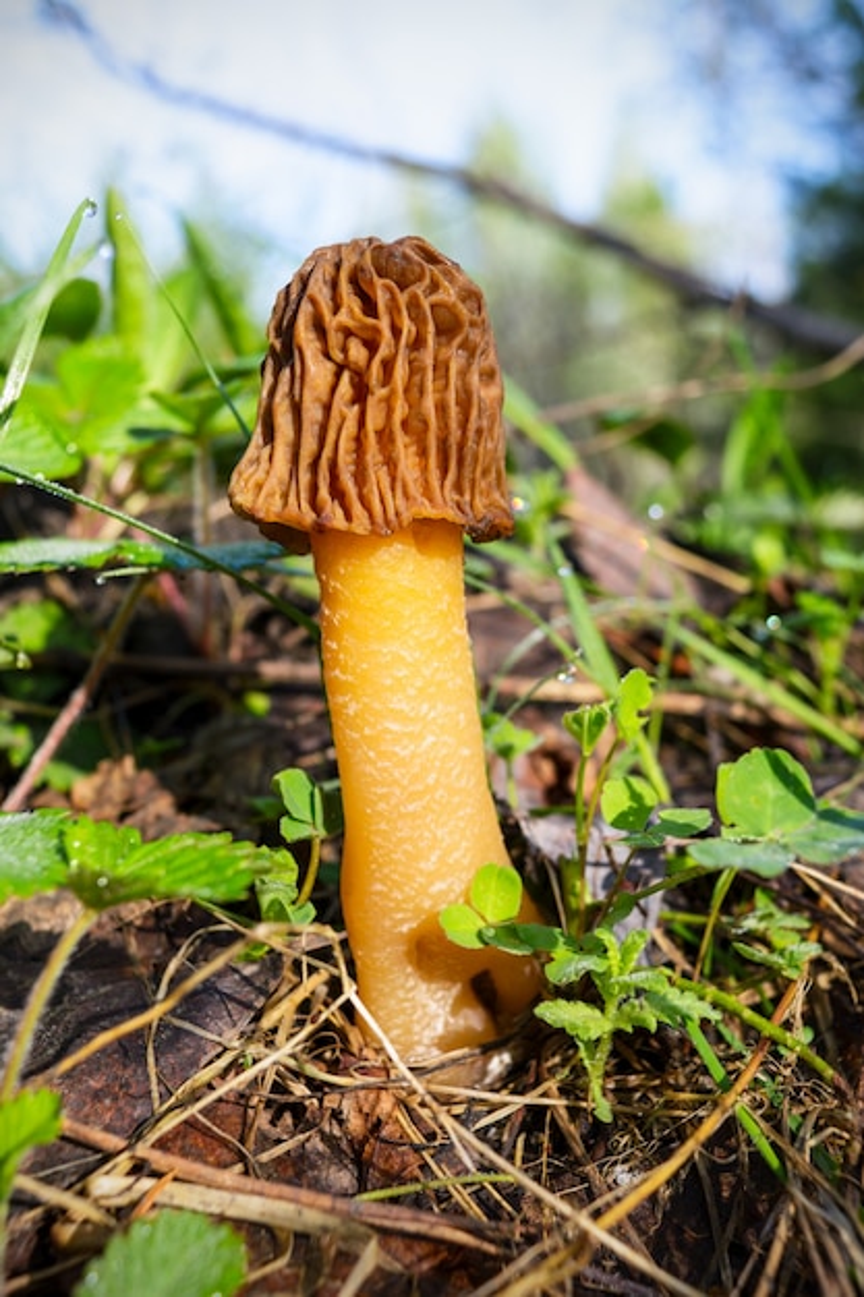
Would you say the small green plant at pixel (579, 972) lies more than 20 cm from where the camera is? No
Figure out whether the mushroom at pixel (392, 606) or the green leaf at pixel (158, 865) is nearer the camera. green leaf
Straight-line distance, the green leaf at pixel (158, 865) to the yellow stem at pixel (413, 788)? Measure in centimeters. 4.9
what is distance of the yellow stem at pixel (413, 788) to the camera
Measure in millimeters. 189
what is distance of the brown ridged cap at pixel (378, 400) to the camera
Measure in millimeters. 175
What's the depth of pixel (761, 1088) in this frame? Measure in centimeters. 16.6
